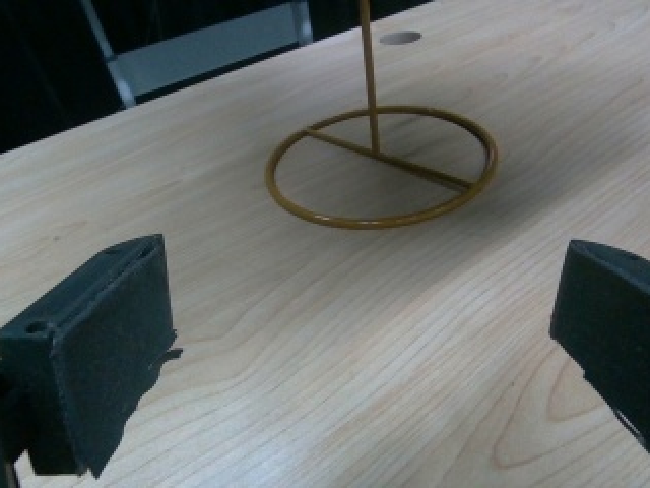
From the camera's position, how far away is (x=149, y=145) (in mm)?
395

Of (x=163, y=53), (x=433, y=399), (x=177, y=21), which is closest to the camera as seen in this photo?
(x=433, y=399)

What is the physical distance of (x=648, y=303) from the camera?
71 millimetres

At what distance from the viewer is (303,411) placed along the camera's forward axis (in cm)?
17.6

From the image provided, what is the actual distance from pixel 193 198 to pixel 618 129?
0.298 meters

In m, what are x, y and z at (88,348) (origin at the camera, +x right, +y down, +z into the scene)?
(-0.036, 0.016, 0.067)

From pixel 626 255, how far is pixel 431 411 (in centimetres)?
10.6

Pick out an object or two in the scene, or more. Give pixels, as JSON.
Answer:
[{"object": "gold wire stand", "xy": [382, 167]}]

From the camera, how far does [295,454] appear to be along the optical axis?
16.4 cm

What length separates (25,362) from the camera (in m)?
0.061

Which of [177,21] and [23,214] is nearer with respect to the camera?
[23,214]

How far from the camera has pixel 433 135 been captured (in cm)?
33.0

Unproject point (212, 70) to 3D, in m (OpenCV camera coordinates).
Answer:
(-0.448, -0.690, 1.744)

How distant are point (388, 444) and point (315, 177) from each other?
193 mm

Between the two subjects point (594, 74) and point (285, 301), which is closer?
point (285, 301)

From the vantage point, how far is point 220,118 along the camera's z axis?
41.6cm

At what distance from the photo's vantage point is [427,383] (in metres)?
0.178

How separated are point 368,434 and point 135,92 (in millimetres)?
1730
